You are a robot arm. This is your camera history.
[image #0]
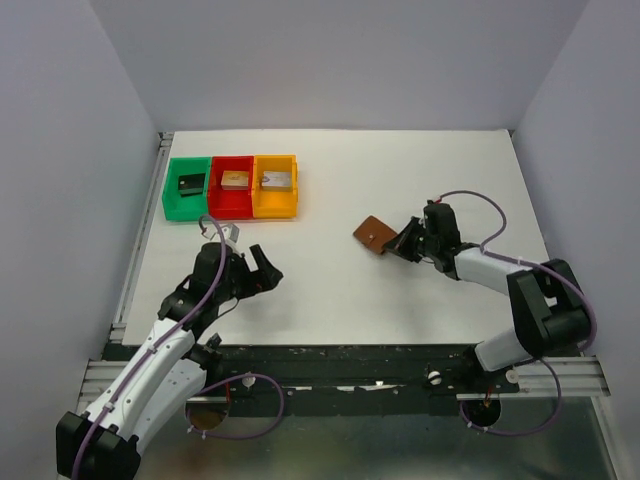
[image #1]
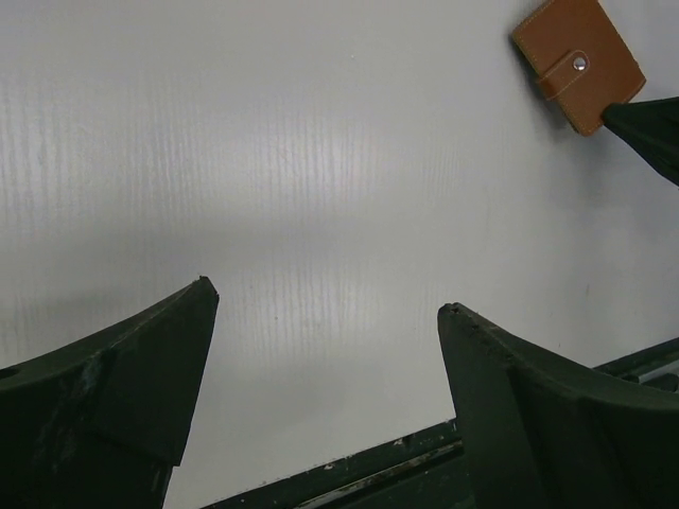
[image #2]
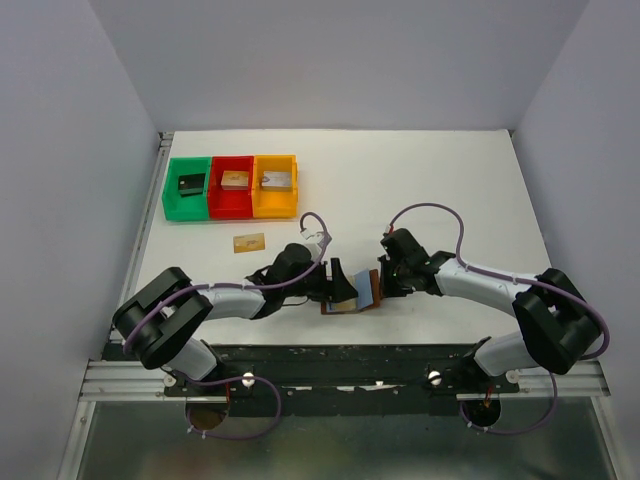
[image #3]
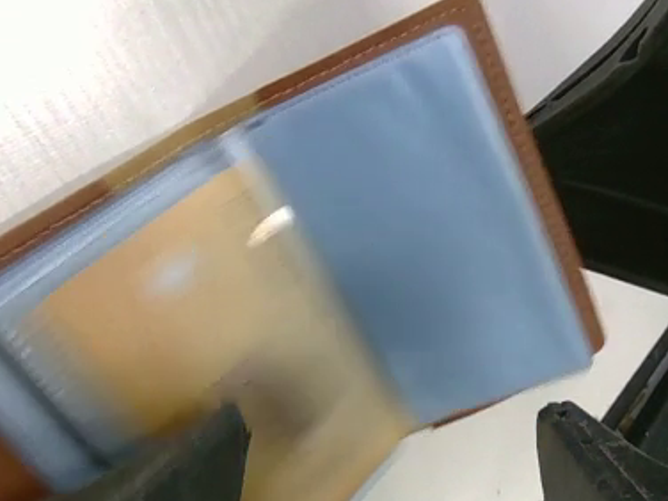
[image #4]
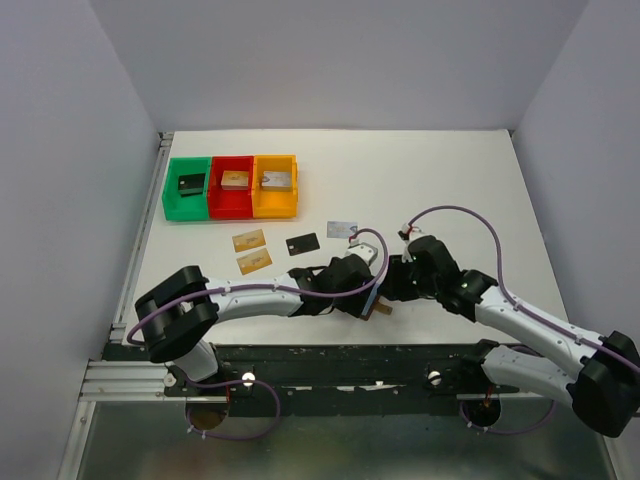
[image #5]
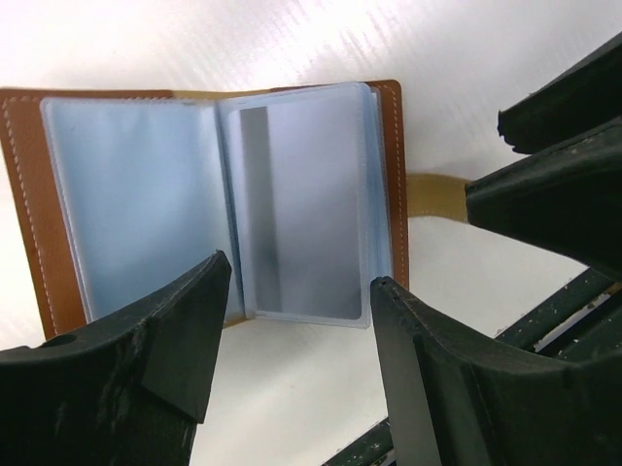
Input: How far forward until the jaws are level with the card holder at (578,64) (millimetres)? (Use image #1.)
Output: I'd say 247 mm.
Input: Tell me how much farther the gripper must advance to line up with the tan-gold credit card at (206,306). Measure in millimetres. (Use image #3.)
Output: Around 17 mm to go.
